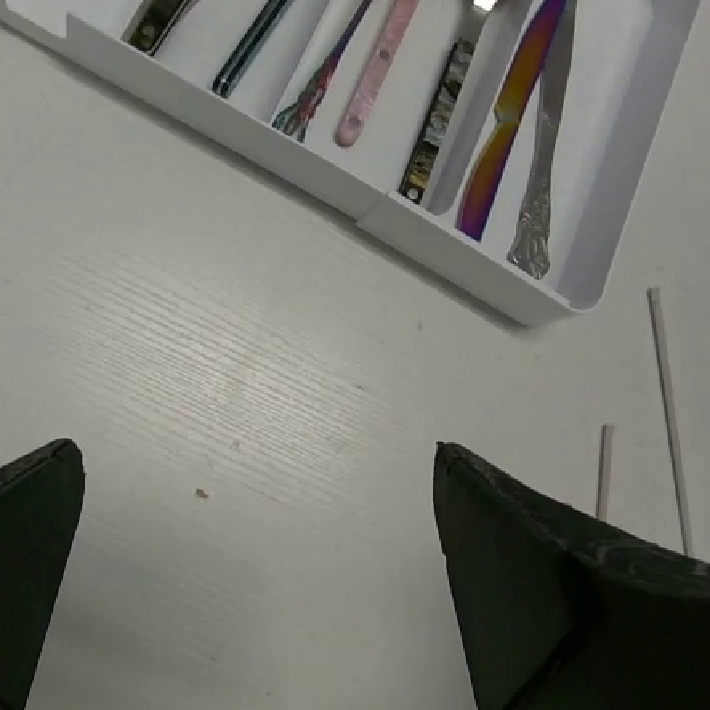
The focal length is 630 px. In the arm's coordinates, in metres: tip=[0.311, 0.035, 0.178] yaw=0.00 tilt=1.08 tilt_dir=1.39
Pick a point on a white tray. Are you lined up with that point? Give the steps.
White tray: at (258, 146)
Spot straight below the gripper: (159, 472)
Error right in the image ≈ 0.041 m
Error up in the image ≈ 0.164 m
Image right, in the arm's axes = (cos(yaw), sin(yaw)) = (cos(0.00), sin(0.00)) = (1.000, 0.000)
Image up, in the arm's axes = (-sin(yaw), cos(yaw)) = (0.000, 1.000)
Move = error right · image right + error up · image up = 0.041 · (1.000, 0.000) + 0.164 · (0.000, 1.000) = (0.041, 0.164) m
Goal = tip + move = (0.311, 0.035) + (0.041, 0.164) = (0.352, 0.199) m
Distance to move = √(0.041² + 0.164²) = 0.169 m
Lined up (within 0.02 m)? 0.169 ≥ 0.02, so no
